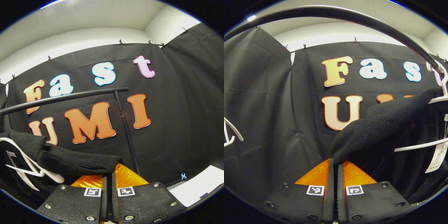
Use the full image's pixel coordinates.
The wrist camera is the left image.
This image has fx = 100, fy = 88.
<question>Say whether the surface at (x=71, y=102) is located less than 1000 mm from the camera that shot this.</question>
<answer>yes</answer>
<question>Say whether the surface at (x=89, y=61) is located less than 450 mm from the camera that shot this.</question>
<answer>no</answer>
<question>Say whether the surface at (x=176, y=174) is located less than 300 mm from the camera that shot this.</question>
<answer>no</answer>
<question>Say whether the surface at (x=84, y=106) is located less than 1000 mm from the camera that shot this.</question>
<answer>yes</answer>
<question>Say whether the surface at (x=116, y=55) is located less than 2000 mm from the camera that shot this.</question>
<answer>yes</answer>
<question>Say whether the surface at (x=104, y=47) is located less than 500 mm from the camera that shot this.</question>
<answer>no</answer>
